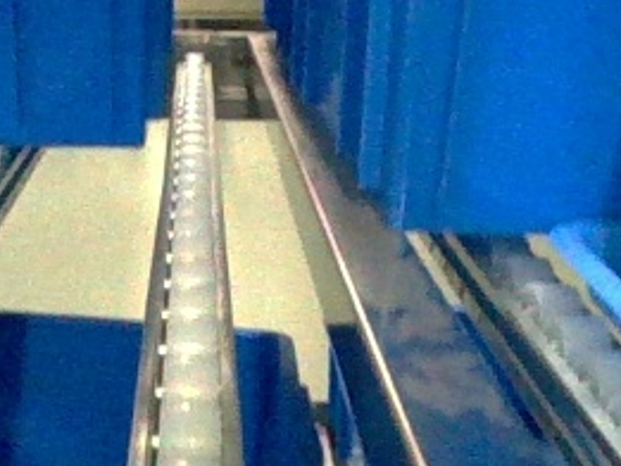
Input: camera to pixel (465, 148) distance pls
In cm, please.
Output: 44.1
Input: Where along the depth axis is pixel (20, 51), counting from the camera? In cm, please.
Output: 64.6
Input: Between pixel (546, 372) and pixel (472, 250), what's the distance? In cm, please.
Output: 9.7
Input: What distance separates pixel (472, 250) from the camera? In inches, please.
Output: 19.2
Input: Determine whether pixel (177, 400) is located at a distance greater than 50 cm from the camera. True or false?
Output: false
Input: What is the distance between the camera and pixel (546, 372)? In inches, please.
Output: 16.1
